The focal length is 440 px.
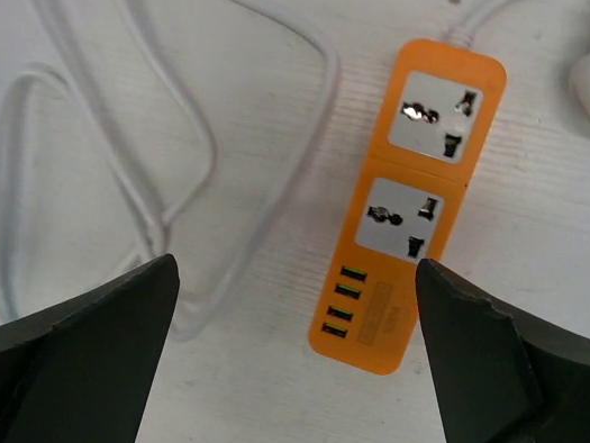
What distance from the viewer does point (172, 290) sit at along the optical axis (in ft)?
0.509

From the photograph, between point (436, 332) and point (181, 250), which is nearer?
point (436, 332)

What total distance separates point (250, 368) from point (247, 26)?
7.63 inches

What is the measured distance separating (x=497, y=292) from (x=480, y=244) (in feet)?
0.093

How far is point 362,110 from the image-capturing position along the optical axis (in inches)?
8.92

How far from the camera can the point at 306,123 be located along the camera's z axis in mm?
233

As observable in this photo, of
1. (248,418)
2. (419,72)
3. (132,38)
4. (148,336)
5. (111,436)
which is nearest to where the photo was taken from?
(111,436)

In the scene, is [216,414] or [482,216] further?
[216,414]

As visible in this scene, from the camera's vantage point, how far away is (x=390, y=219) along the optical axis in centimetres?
20.4

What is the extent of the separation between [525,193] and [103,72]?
23.7cm

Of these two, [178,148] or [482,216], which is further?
[178,148]

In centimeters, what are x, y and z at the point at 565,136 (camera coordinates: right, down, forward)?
(13.4, -4.2, 21.0)

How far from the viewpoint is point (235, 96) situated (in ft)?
0.781

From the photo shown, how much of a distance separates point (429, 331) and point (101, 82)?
222 millimetres

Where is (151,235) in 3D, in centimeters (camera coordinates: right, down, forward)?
(-8.5, 0.8, 26.3)

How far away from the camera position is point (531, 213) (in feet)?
0.720

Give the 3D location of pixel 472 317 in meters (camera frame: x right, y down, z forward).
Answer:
(0.040, 0.022, 0.098)

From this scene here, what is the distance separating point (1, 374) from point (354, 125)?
0.192m

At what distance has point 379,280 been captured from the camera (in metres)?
0.210

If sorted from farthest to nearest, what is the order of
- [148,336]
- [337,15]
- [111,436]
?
[337,15] → [148,336] → [111,436]

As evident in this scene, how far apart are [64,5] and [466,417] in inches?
10.95

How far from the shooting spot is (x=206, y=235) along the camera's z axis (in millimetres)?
256

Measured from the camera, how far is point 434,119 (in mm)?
191
